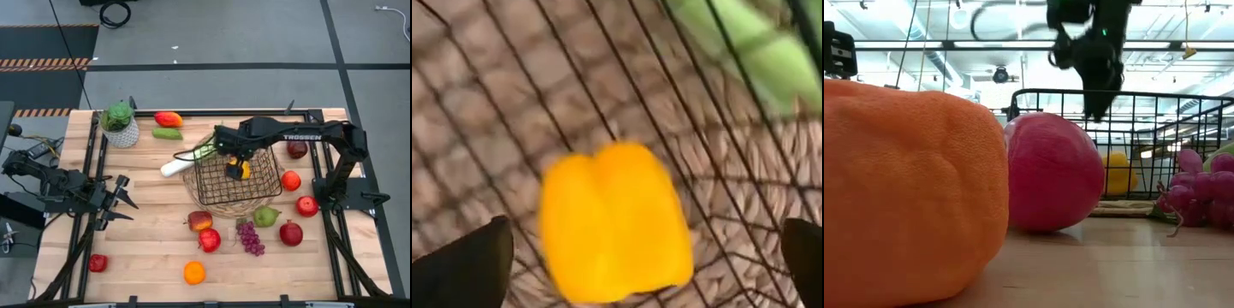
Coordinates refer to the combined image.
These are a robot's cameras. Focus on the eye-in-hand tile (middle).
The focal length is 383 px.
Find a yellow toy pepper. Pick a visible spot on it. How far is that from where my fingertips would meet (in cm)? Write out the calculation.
Where the fingertips would meet: pixel (654, 232), depth ≈ 10.9 cm
Yellow toy pepper: pixel (614, 225), depth ≈ 15.3 cm
Ahead = object depth - fingertip depth = 15.3 - 10.9 = 4.4 cm
Right of the fingertips ≈ -1.2 cm
Down from the fingertips ≈ 0.5 cm
Distance = √(ahead² + right² + down²) = √(4.4² + (-1.2)² + 0.5²) = 4.6 cm
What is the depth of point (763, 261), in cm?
25.7
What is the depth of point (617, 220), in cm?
15.3
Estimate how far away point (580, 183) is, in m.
0.157
